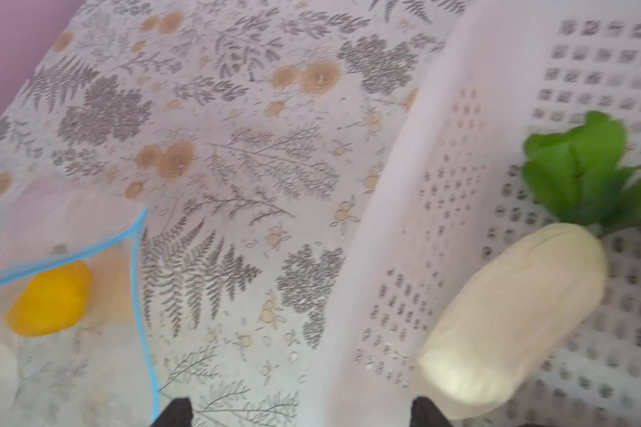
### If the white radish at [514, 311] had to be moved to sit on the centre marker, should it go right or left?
Left.

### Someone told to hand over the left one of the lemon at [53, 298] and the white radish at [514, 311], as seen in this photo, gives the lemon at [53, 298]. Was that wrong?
No.

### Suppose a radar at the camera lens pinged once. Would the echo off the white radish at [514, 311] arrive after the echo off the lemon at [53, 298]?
No.

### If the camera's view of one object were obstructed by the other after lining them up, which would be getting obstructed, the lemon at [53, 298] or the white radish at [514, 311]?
The lemon.

